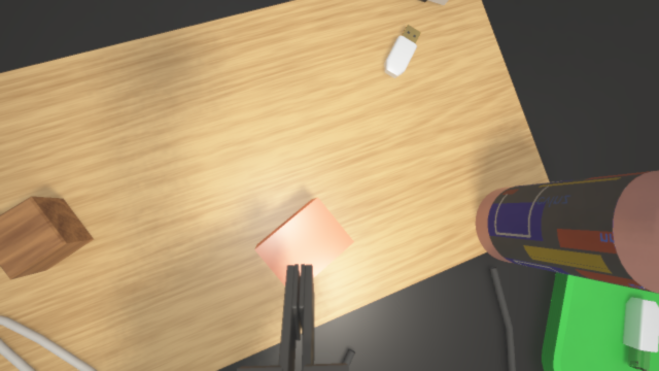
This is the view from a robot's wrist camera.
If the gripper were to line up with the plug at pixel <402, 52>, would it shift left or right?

right

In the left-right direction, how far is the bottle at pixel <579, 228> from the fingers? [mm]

right 138

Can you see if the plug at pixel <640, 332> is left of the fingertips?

no

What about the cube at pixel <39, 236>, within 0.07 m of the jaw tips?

no

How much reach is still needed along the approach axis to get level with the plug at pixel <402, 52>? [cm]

16.9

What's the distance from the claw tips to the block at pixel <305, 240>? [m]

0.062

